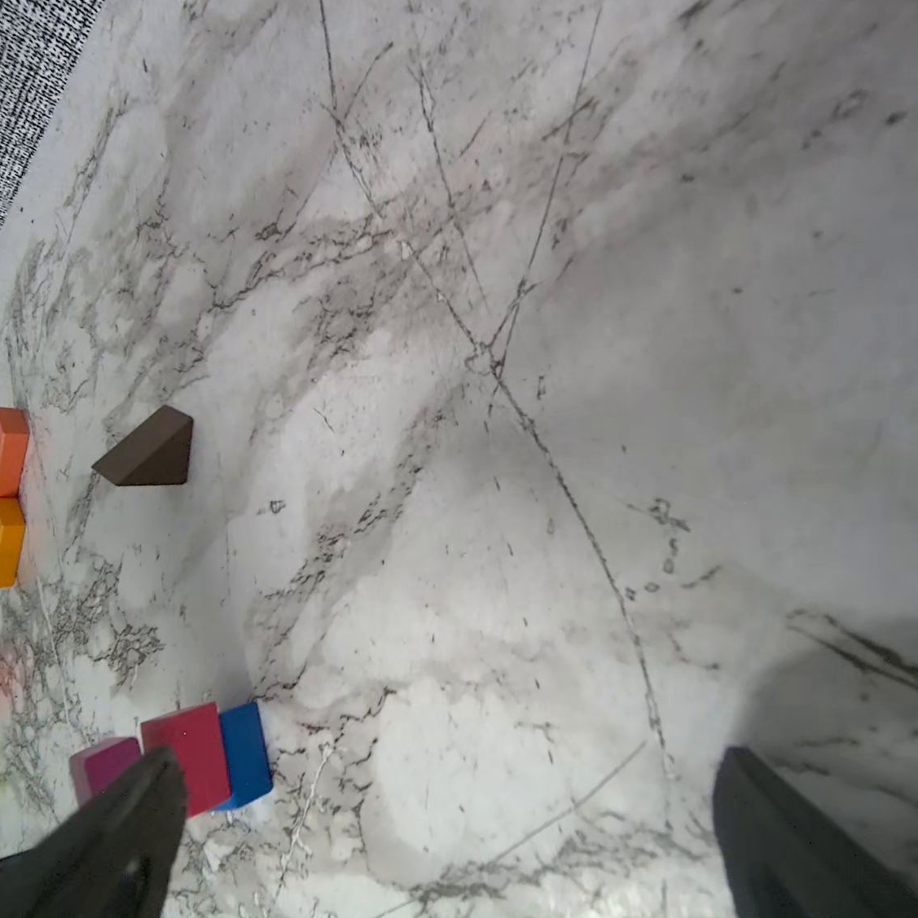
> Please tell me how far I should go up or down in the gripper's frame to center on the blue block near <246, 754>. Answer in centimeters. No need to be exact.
down: 8
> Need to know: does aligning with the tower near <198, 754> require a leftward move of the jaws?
Yes.
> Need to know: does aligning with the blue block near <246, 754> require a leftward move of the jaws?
Yes.
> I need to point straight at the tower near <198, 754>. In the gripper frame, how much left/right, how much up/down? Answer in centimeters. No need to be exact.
left: 8 and down: 7
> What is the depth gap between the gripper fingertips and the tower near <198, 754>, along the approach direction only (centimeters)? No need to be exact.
6
